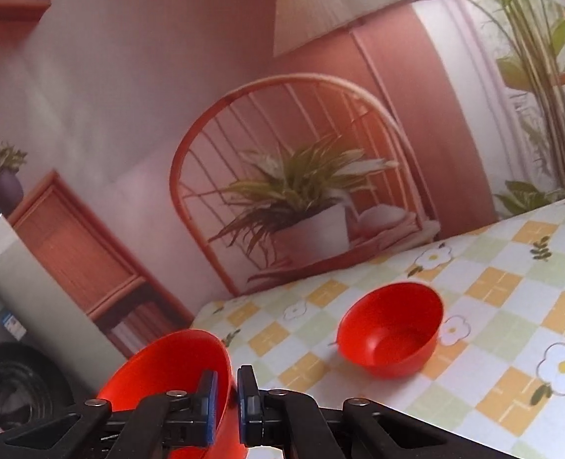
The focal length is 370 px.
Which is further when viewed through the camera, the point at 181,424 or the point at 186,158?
the point at 186,158

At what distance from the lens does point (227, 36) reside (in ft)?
1.644

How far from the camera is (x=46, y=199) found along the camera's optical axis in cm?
63.2

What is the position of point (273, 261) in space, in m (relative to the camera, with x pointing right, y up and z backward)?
(-0.018, -0.062, -0.713)

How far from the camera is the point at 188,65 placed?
0.523m

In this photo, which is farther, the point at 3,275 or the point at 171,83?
the point at 3,275

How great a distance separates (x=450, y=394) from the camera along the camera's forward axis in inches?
11.82

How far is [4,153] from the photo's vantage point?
1.914 feet

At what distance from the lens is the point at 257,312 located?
609 millimetres

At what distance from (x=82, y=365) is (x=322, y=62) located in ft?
4.753

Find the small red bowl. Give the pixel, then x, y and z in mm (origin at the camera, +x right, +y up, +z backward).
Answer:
(391, 334), at (128, -117, -404)

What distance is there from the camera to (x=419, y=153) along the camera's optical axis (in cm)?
57.9

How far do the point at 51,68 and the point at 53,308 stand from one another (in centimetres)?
101.9

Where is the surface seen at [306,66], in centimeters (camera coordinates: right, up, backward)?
(4.3, 24.6, -52.0)

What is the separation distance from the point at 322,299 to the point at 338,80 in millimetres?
333

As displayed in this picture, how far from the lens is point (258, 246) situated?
69.5cm

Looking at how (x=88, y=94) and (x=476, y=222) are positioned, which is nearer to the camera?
(x=88, y=94)

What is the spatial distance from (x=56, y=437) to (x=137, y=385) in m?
0.129
